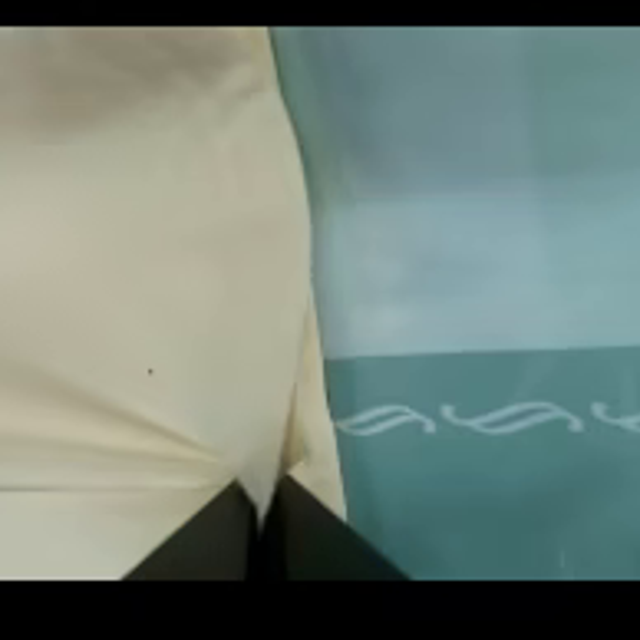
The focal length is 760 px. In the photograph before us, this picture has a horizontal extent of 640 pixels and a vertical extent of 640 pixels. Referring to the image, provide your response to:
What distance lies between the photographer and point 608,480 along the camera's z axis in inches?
7.76

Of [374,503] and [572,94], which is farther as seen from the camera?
[374,503]

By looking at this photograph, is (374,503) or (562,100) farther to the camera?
(374,503)

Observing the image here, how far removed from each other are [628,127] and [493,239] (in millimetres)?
35

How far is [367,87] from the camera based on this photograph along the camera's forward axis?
0.170 metres

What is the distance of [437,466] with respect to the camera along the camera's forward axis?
210 mm

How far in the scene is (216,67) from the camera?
17.8cm

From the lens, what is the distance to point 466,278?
18.3 cm

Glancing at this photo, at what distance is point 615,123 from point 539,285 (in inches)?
1.50

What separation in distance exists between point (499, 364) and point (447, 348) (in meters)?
0.013

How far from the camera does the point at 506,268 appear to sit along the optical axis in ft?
0.588

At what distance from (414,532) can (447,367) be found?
0.187 feet

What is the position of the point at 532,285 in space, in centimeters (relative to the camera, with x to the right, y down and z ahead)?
(4.9, -0.8, 18.0)

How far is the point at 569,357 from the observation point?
0.608 feet

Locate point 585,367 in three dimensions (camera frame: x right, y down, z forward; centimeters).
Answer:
(6.3, 1.1, 18.5)

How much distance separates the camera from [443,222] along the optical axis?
179 millimetres

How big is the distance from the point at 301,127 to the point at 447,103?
0.033m

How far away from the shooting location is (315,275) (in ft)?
0.637

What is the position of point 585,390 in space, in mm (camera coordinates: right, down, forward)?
(64, 17, 188)
